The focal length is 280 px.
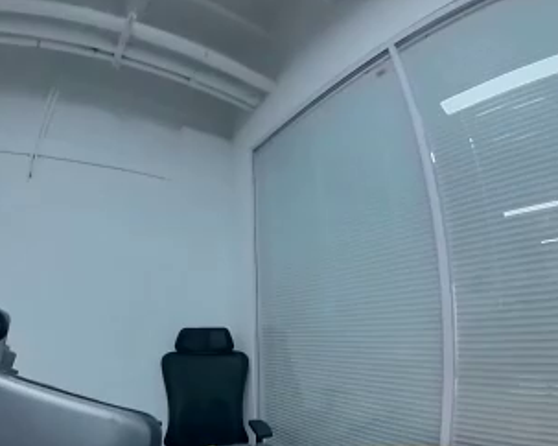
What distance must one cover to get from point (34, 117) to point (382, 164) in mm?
2016

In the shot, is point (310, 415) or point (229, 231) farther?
point (229, 231)

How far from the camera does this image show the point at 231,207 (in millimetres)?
2079

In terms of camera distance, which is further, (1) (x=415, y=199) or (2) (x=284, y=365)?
(2) (x=284, y=365)

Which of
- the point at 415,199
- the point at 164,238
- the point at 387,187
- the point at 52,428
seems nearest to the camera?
the point at 52,428

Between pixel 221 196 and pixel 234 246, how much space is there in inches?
15.52

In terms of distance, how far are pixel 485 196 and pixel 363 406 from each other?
91.2 cm

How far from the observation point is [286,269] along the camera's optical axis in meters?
1.525

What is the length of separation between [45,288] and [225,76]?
1.748 meters

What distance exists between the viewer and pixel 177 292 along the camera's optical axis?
162.6 cm

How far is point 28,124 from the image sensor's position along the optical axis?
1396 mm

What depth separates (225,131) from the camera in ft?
7.608

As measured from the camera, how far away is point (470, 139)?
3.082 feet

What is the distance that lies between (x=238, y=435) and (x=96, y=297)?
1.155m

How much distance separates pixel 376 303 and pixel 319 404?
565 mm

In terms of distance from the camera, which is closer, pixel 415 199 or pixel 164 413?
pixel 415 199

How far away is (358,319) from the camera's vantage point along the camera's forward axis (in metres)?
1.114

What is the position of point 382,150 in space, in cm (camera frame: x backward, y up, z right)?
(-123.2, 32.7, 44.5)

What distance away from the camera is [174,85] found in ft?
7.150

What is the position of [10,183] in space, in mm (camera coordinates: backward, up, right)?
(-1235, 335, -1504)

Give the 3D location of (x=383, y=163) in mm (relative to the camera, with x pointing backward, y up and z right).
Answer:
(-1212, 267, 446)

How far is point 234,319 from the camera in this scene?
1752 mm

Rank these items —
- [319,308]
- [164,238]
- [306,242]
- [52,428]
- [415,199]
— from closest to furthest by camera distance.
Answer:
[52,428] < [415,199] < [319,308] < [306,242] < [164,238]
